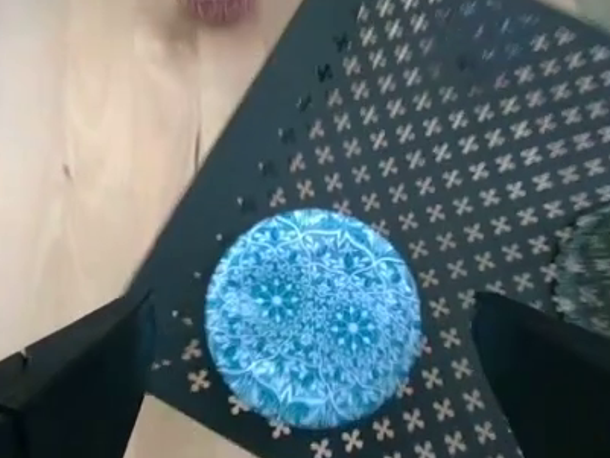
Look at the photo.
(1) 20 cm — is point 600,426 closer than that to the camera? Write 1 for yes and 0 for no.
Solution: 1
(2) Tell me how far it is between point 600,426 and point 64,298. Give it in cm. Roughly is fine.
Solution: Around 30 cm
(3) Quick one: how much further out is point 143,283 than point 501,321 in cm? Roughly is fine.
Solution: Around 8 cm
(4) Distance from point 143,283 to point 501,321 in cm? Roughly is fine.
Solution: Around 12 cm
(5) Straight-line distance, point 353,165 to point 343,222 in cm? Roughly is fine.
Solution: Around 5 cm
(6) What is the distance between the camera and point 343,222 in cm? Roughly is fine.
Solution: Around 15 cm
(7) Camera distance of point 353,165 in cm? Roughly is fine.
Solution: Around 19 cm
